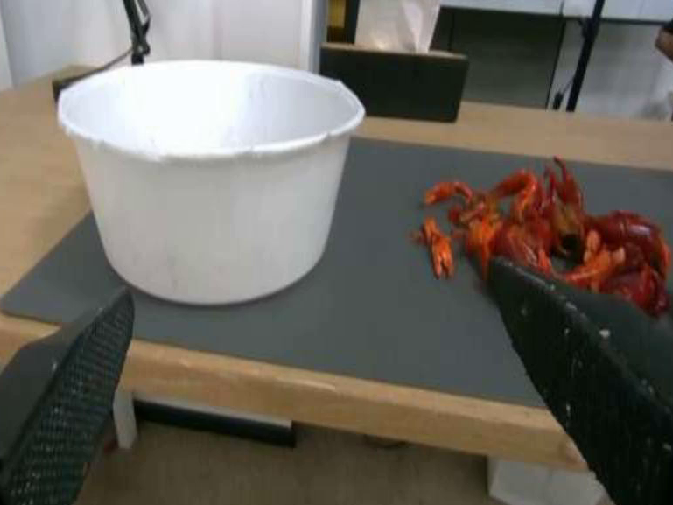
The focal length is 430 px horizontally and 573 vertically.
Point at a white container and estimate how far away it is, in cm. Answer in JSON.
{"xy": [215, 169], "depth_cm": 26.3}
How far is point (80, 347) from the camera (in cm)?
8.6
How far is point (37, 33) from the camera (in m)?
0.93
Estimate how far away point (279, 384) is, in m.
0.26
